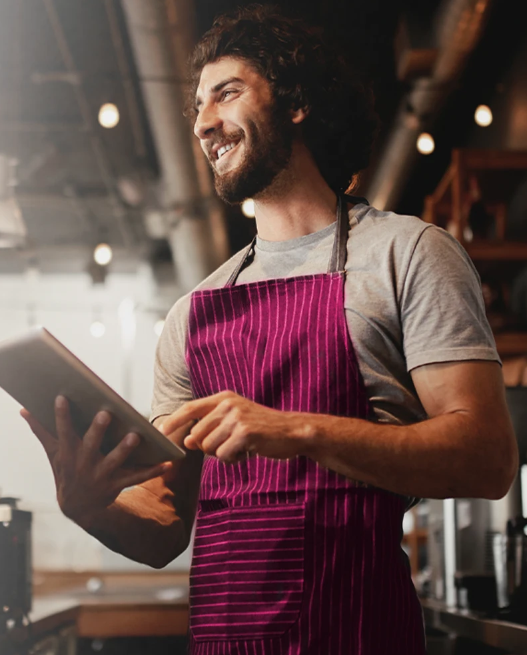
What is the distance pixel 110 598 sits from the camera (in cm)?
532

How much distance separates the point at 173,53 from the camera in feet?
14.6

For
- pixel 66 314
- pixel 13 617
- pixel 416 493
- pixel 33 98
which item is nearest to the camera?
pixel 416 493

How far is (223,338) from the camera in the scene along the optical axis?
143 centimetres

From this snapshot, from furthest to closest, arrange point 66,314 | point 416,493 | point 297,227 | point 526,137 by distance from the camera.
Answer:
point 66,314 → point 526,137 → point 297,227 → point 416,493

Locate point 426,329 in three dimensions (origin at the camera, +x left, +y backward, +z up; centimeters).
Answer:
(-21, -125, 0)

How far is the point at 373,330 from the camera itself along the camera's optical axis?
1.31m

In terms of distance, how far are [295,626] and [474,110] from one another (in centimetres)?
520

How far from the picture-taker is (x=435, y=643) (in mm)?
2916

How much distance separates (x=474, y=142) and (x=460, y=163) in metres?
1.69

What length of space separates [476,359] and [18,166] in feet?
23.3

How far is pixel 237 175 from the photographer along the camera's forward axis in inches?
59.7

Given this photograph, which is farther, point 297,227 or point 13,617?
point 13,617

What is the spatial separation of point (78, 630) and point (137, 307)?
18.5ft

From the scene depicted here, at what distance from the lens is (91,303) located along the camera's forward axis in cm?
993

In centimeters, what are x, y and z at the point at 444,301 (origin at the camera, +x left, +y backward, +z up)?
(-23, -125, 3)

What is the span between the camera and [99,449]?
128cm

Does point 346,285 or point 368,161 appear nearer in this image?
point 346,285

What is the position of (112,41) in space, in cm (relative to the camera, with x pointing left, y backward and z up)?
(89, -577, 168)

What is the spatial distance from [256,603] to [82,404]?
34cm

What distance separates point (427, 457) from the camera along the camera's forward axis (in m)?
1.16

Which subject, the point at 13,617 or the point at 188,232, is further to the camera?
the point at 188,232

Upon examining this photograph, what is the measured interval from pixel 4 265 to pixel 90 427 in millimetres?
8806
